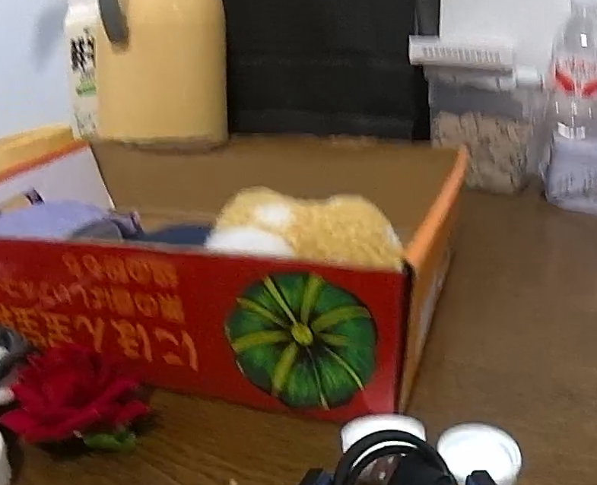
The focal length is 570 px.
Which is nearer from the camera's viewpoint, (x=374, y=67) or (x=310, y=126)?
(x=374, y=67)

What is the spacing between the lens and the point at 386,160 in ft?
1.329

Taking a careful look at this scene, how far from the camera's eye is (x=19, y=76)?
94.4 centimetres

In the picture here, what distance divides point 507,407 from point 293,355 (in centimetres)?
9.6

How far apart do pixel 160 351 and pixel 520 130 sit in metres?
0.421

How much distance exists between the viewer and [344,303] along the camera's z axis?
0.195 m

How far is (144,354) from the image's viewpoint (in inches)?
9.42

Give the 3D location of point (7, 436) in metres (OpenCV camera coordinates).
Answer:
(-0.133, 0.077, 0.217)

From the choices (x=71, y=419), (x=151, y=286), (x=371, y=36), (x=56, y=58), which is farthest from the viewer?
(x=56, y=58)

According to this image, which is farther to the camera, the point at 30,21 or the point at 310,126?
the point at 30,21

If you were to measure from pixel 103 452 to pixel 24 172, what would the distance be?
0.939 ft

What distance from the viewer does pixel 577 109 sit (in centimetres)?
55.3

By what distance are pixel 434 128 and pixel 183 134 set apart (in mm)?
251

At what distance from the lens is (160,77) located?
1.730 feet

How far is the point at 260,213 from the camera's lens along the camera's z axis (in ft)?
0.965

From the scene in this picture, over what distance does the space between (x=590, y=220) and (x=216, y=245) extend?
14.15 inches

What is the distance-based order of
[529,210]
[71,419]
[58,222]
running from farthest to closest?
[529,210], [58,222], [71,419]

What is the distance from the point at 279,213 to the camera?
29.4 cm

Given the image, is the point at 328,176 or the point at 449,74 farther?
the point at 449,74

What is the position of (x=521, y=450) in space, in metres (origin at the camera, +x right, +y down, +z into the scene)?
(0.086, 0.080, 0.197)

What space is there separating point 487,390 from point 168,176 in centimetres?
33.2

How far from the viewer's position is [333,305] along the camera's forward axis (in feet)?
0.646

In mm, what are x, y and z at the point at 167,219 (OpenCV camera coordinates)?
(-111, -22, 475)
